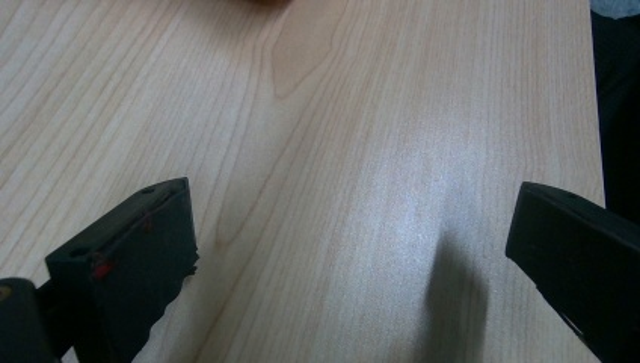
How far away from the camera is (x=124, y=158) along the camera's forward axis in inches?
4.37

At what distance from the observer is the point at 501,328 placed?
0.326ft

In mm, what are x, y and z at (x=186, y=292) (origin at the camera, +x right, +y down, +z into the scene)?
(-39, 33, 96)

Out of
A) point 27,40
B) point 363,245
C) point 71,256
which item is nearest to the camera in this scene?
point 71,256

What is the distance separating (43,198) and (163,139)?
0.041 metres

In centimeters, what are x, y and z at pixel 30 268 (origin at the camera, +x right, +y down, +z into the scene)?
(-8.5, 2.5, 9.6)

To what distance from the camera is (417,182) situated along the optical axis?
11.6 centimetres

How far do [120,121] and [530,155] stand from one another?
15.3cm

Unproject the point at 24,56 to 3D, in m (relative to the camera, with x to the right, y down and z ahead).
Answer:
(-0.112, -0.048, 0.124)

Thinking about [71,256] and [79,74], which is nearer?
[71,256]

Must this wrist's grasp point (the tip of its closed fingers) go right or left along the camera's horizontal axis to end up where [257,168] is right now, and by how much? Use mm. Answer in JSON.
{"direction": "left", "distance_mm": 31}

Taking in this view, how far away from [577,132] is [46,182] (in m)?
0.195

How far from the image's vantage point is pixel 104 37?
0.131 metres

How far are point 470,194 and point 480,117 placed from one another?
0.113ft

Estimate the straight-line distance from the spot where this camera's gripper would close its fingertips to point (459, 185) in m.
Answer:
0.041

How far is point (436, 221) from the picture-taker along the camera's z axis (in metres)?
0.111

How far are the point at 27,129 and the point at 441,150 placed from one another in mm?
147

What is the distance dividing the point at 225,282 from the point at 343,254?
1.45 inches

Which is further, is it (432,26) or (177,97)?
(432,26)

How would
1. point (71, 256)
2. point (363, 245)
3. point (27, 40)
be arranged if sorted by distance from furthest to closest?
point (27, 40)
point (363, 245)
point (71, 256)

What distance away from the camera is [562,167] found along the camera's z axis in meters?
0.123

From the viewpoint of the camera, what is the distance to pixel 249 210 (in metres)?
0.107

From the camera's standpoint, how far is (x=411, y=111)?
12.8cm

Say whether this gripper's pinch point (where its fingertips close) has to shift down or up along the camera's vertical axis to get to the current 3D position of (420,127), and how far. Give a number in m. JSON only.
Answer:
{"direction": "up", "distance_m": 0.028}

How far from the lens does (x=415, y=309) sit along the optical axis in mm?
99

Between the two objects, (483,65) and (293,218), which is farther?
(483,65)

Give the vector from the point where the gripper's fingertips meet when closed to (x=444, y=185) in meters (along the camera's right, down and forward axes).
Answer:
(0.035, -0.006, 0.003)
